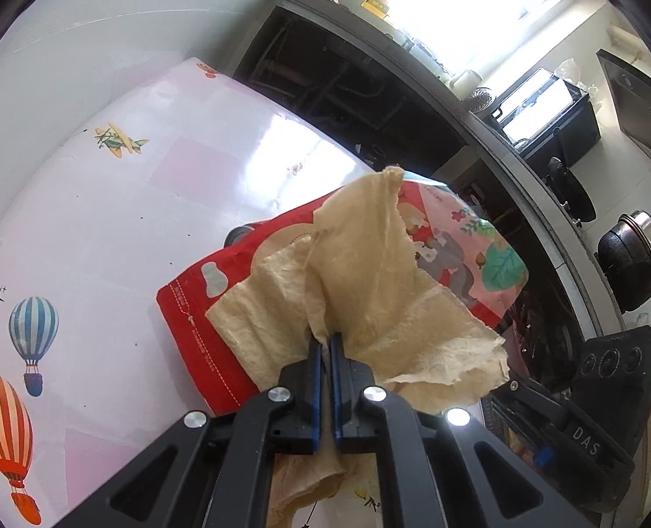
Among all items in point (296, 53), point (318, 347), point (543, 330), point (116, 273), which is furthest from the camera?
point (296, 53)

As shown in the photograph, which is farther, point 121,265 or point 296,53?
point 296,53

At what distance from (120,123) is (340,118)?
1247 mm

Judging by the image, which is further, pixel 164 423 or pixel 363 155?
pixel 363 155

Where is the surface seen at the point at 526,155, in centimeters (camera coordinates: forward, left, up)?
(85.7, -87.3, 48.7)

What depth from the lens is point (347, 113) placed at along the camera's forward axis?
122.4 cm

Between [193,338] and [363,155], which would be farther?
[363,155]

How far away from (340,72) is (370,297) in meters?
1.339

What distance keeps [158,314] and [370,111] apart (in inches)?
53.73

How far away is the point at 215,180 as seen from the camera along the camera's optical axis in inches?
9.42

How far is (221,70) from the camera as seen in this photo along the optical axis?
76.5cm

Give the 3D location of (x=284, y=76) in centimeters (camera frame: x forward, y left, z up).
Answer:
(115.0, 20.9, 99.1)

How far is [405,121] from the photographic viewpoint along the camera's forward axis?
47.39 inches

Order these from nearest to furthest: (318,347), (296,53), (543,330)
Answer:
(318,347)
(543,330)
(296,53)

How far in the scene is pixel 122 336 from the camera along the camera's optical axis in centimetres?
12.3

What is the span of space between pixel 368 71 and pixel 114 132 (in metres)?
1.058

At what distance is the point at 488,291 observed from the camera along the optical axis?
5.33 inches

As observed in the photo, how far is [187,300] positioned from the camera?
114mm

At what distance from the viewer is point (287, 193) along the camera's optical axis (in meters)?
0.295

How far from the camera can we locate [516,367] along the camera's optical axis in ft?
1.908

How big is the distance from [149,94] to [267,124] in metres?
0.187

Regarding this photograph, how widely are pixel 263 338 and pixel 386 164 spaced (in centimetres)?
123.0

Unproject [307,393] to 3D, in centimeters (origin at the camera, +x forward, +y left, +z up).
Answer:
(7.8, 0.6, -4.1)
